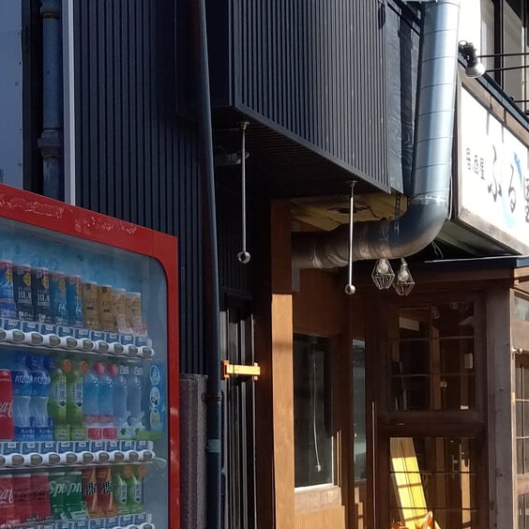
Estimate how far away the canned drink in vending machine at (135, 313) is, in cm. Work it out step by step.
Endpoints: (132, 291), (138, 335)
True size ≈ 16.2 cm
Size in the image = √((138 − 132)² + (335 − 291)²) = 44 px
Focal length ≈ 1140 px
Distance from the camera = focal length × true size ÷ size in the image = 1140 × 16.2 ÷ 44 = 419.7 cm
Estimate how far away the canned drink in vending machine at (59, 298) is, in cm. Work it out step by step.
Endpoints: (58, 272), (58, 324)
True size ≈ 17.0 cm
Size in the image = 324 − 272 = 52 px
Distance from the camera = focal length × true size ÷ size in the image = 1140 × 17.0 ÷ 52 = 372.7 cm
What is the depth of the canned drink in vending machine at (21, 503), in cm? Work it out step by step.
Endpoints: (22, 475), (24, 523)
True size ≈ 15.0 cm
Size in the image = √((24 − 22)² + (523 − 475)²) = 48 px
Distance from the camera = focal length × true size ÷ size in the image = 1140 × 15.0 ÷ 48 = 356.2 cm
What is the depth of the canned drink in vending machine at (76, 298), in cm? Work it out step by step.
Endpoints: (73, 275), (75, 326)
True size ≈ 16.8 cm
Size in the image = √((75 − 73)² + (326 − 275)²) = 51 px
Distance from the camera = focal length × true size ÷ size in the image = 1140 × 16.8 ÷ 51 = 375.5 cm
